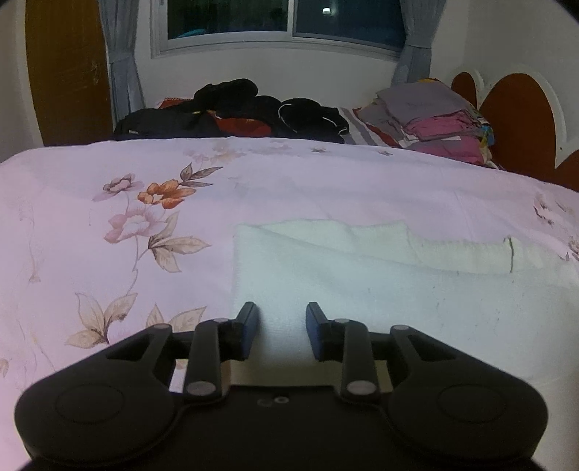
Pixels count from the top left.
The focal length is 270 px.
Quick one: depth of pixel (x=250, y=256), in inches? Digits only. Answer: 7.4
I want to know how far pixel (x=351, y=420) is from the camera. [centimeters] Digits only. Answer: 4.8
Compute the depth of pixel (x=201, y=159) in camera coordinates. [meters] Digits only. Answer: 0.296
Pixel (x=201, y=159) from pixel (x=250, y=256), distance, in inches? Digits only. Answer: 6.6
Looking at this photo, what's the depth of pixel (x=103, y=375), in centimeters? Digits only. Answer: 5.2
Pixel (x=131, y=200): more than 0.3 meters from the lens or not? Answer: No
